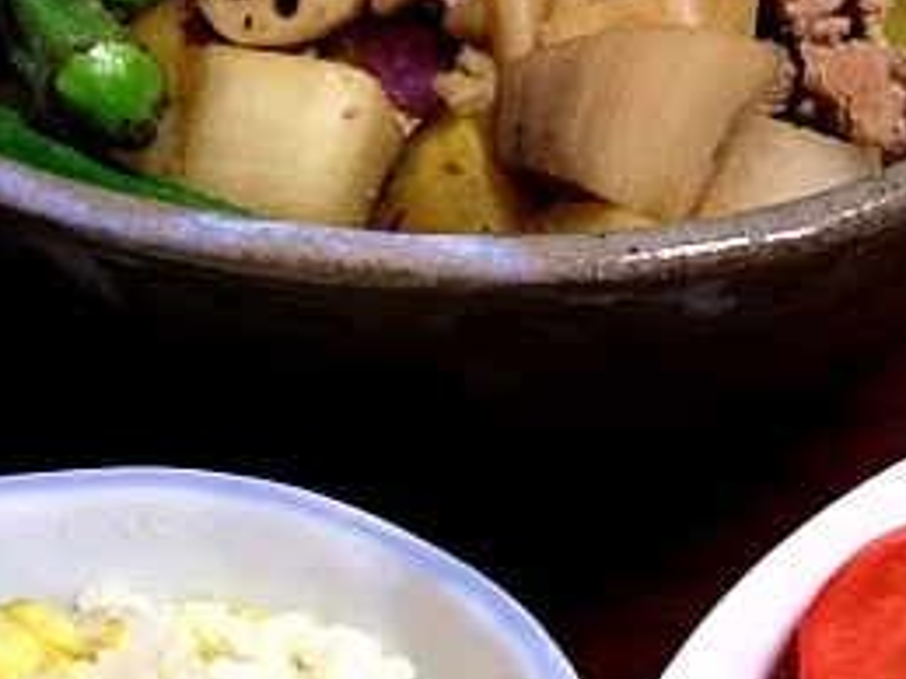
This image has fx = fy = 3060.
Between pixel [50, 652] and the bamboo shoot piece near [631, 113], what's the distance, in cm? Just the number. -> 11
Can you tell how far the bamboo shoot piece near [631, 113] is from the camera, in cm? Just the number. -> 42
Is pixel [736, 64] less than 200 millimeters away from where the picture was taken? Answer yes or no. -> No.
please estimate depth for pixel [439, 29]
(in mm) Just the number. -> 468
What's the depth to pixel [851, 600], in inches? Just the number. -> 16
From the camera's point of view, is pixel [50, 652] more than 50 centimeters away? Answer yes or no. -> No.
